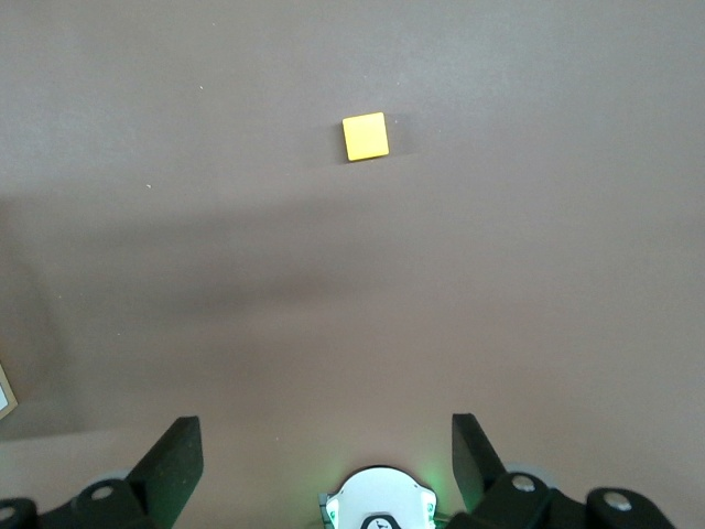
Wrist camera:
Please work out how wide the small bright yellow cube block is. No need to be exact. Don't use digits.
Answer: five centimetres
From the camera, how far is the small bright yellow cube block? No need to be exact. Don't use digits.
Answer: fifty-two centimetres
